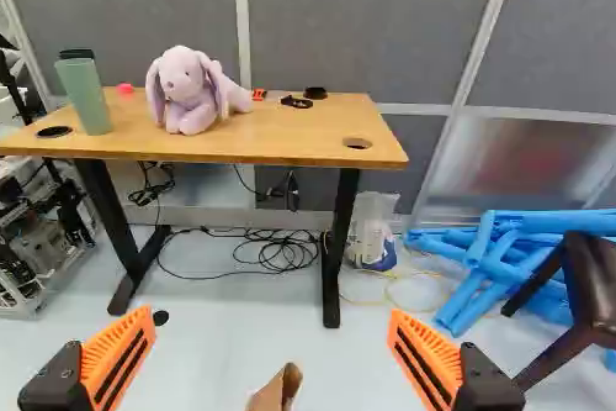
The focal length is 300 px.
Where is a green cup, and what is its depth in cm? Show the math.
Position in the image: (86, 94)
Edges: (68, 96), (100, 87)
Apparent size = sqrt((100 - 68)^2 + (96 - 87)^2) = 33 px
Real size ≈ 7.8 cm
Depth = focal length * real size / apparent size = 300 * 7.8 / 33 = 70.9 cm
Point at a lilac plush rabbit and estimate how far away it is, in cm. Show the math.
Position in the image: (187, 91)
Edges: (149, 106), (224, 73)
Apparent size = sqrt((224 - 149)^2 + (106 - 73)^2) = 82 px
Real size ≈ 21.3 cm
Depth = focal length * real size / apparent size = 300 * 21.3 / 82 = 77.9 cm
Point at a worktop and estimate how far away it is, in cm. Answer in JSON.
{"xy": [276, 148], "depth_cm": 74.2}
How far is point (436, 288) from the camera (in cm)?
134.3
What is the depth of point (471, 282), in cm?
121.9
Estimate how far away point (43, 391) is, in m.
0.11
